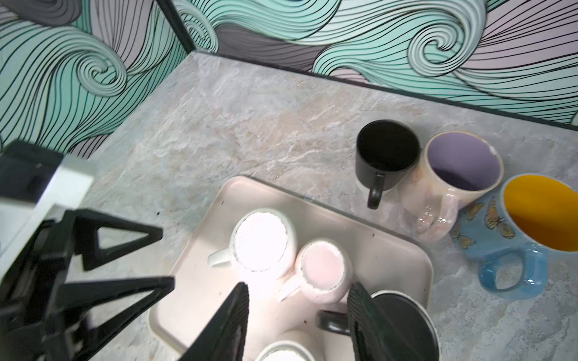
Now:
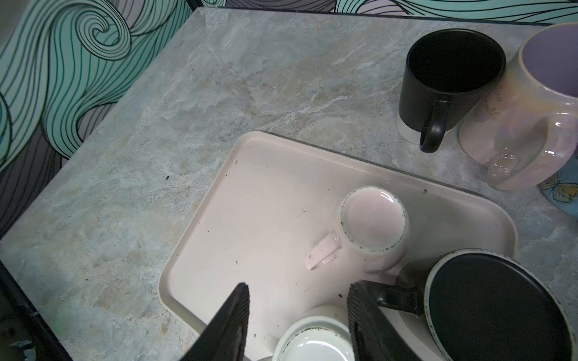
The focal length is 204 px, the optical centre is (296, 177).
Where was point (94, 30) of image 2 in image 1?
[93, 71]
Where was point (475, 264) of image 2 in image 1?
[389, 301]
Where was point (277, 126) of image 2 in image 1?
[259, 172]
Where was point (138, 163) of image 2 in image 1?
[129, 198]
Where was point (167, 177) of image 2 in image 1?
[158, 213]
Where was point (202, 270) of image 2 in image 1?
[189, 301]
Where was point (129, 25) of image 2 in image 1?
[126, 66]
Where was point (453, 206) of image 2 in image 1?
[393, 248]
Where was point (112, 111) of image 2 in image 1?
[104, 144]
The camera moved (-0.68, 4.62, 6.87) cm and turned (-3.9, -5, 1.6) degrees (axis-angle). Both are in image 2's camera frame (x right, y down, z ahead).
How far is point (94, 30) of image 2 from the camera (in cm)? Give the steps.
Match in image 1: (93, 71)
Lens distortion: small, but non-square pixels can throw off triangulation
Depth by eye ≈ 46.7 cm
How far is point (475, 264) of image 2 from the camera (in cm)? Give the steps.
Match in image 1: (389, 301)
Lens distortion: small, but non-square pixels can throw off triangulation
Depth by eye ≈ 14.3 cm
